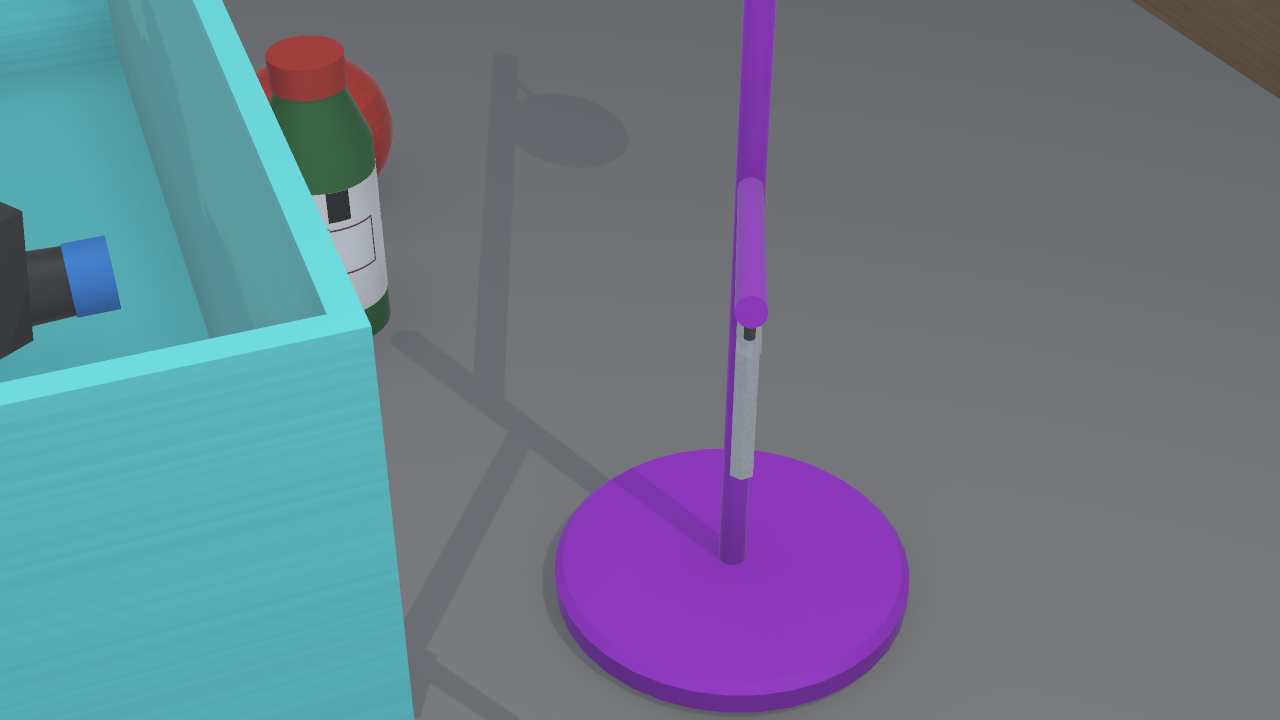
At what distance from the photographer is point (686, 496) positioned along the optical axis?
617mm

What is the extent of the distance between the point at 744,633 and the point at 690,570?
34 millimetres

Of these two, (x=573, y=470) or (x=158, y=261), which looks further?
(x=158, y=261)

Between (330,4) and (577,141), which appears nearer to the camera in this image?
(577,141)

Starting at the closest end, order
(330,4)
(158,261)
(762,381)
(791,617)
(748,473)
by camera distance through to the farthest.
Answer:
(748,473)
(791,617)
(762,381)
(158,261)
(330,4)

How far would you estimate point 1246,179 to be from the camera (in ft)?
2.710

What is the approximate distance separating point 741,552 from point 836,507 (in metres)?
0.046

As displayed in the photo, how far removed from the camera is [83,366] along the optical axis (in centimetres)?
33.5

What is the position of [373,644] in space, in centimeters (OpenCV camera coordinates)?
(-6.2, 6.6, 39.7)

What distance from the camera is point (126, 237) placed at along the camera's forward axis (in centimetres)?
77.4

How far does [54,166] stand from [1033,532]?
49.6cm

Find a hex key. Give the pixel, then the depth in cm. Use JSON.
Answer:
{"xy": [745, 403], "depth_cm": 41.3}

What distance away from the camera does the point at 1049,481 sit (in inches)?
25.44

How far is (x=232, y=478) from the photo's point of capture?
0.355 m

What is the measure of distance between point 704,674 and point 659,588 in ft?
0.136

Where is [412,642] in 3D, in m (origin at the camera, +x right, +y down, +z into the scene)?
(-0.077, 0.095, 0.578)

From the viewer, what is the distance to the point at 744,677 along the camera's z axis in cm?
54.7

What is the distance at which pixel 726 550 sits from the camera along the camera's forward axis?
585 millimetres
